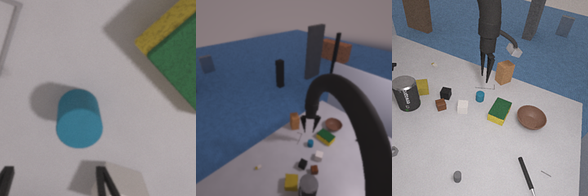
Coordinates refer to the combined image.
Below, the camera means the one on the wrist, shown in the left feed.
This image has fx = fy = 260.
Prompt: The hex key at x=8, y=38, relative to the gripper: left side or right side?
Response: Left

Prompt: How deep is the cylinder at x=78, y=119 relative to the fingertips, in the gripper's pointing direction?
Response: ~5.8 cm

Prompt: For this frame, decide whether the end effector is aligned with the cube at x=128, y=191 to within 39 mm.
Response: Nope

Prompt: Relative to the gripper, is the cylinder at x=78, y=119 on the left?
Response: Nope

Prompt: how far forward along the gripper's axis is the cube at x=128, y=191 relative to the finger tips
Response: ~6.2 cm

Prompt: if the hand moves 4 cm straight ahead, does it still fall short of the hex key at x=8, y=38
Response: Yep

